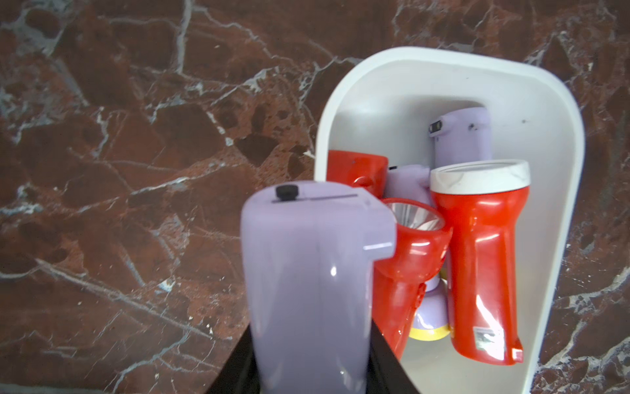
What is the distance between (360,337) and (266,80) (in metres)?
0.165

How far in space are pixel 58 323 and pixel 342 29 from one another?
0.309m

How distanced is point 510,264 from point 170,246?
233 millimetres

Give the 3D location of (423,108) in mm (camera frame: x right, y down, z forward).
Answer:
(83, -61, 167)

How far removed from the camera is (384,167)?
144 millimetres

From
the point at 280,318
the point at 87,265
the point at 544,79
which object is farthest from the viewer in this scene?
the point at 87,265

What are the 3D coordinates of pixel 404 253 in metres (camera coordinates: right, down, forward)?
(0.048, 0.029, 0.117)

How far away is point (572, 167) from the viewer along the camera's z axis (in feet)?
0.443

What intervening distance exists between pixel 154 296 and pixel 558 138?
30.8cm

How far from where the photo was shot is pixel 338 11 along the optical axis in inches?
6.53

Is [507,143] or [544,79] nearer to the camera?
[544,79]

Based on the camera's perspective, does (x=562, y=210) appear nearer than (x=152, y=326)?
Yes

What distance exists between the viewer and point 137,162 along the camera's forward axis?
164 mm

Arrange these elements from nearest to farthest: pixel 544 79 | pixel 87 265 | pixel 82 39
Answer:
pixel 544 79, pixel 82 39, pixel 87 265

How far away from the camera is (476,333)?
0.137m

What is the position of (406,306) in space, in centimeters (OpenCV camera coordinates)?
(5.5, 6.3, 13.3)

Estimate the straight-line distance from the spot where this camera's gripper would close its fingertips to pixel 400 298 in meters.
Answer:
0.063

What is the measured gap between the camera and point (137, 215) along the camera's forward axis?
170 millimetres

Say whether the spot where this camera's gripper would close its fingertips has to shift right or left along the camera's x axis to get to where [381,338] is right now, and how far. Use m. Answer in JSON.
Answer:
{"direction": "right", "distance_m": 0.023}

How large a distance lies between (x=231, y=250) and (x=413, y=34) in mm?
219

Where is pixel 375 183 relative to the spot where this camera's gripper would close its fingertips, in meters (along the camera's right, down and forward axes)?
(0.039, -0.058, 0.045)

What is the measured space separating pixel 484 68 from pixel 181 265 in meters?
0.239

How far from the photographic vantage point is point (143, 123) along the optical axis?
0.161 meters

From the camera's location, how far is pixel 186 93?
0.161m

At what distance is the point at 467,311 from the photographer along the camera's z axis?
0.453 feet

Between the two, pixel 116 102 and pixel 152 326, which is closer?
pixel 116 102

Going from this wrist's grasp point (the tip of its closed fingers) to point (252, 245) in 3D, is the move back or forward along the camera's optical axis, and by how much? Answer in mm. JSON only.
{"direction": "back", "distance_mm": 36}
